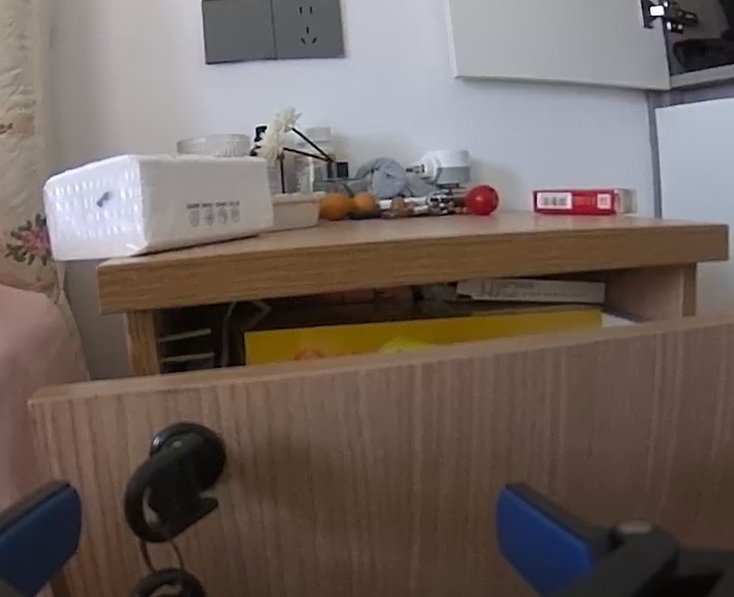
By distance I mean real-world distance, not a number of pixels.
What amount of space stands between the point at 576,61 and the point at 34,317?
0.73 meters

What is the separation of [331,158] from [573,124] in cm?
36.8

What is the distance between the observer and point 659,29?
2.700ft

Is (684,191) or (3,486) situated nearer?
(3,486)

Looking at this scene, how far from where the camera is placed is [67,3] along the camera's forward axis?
2.157 feet

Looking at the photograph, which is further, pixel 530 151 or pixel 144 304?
pixel 530 151

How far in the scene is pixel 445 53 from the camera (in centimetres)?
78.3

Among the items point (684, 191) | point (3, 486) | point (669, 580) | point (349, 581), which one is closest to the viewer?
point (669, 580)

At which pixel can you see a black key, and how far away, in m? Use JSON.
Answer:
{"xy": [176, 482], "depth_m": 0.158}

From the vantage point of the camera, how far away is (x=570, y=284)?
486 mm

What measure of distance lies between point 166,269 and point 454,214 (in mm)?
376

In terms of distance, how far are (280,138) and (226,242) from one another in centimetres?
28.5

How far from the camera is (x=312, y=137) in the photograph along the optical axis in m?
0.71

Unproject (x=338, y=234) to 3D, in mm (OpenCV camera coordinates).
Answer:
(-19, -42, 415)

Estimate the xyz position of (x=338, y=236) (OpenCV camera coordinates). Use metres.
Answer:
(-0.017, -0.037, 0.387)

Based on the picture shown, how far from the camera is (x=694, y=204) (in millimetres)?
807

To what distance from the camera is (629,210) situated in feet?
1.73

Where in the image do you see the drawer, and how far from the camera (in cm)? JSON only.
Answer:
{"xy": [474, 438], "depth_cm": 20.2}

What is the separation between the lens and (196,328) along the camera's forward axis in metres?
0.37
